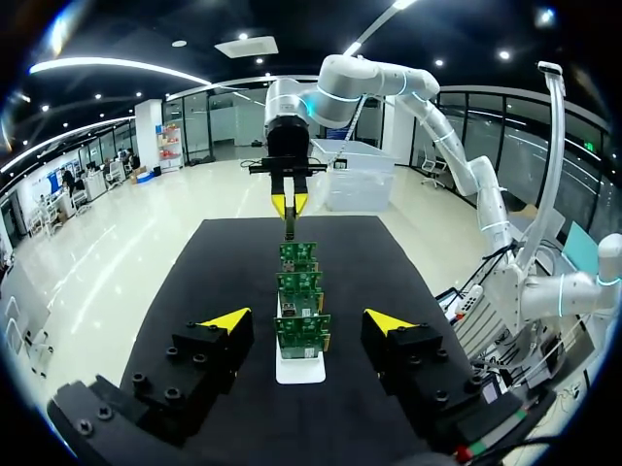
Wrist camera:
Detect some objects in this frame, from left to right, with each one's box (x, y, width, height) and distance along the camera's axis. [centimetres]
1. green circuit board: [275, 315, 55, 44], 24.3 cm
2. green circuit board: [277, 272, 45, 22], 29.1 cm
3. green circuit board: [279, 292, 45, 25], 30.9 cm
4. green circuit board: [280, 243, 38, 29], 35.4 cm
5. clear plastic bin: [326, 169, 69, 43], 245.5 cm
6. white office chair: [419, 148, 28, 40], 386.7 cm
7. white power strip: [456, 284, 27, 31], 52.2 cm

